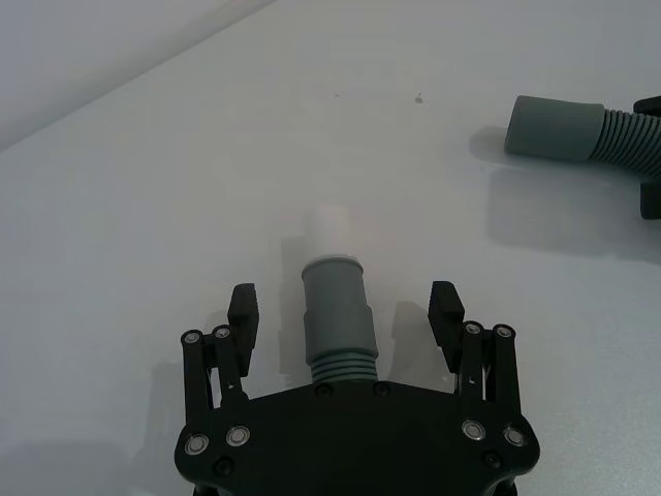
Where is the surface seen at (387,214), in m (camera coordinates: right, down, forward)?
(0.027, -0.017, 0.192)

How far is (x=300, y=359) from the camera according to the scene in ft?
0.526

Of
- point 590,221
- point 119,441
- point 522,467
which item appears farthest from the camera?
point 590,221

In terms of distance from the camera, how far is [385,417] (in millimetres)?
99

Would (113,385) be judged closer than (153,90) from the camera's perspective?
Yes

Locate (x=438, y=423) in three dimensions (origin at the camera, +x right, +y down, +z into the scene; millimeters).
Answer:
(27, 42, 98)

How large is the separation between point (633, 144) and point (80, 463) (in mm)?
262

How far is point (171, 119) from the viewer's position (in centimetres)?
23.5

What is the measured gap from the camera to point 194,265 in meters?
0.183

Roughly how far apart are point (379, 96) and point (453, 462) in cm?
21.1

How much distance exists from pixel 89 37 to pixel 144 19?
43 millimetres

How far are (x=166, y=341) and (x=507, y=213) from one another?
6.46 inches

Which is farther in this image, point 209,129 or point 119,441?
point 209,129

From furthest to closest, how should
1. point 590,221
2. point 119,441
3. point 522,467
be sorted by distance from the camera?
point 590,221
point 119,441
point 522,467

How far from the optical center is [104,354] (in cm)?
16.1

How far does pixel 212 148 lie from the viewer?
0.723ft

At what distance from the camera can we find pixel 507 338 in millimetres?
135

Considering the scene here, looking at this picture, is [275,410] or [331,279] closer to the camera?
[275,410]

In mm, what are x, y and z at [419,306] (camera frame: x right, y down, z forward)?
(36, 23, 164)

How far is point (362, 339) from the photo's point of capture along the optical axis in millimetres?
146

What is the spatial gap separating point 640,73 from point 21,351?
0.383m

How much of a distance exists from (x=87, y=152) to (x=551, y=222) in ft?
0.804

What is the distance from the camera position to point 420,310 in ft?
0.536
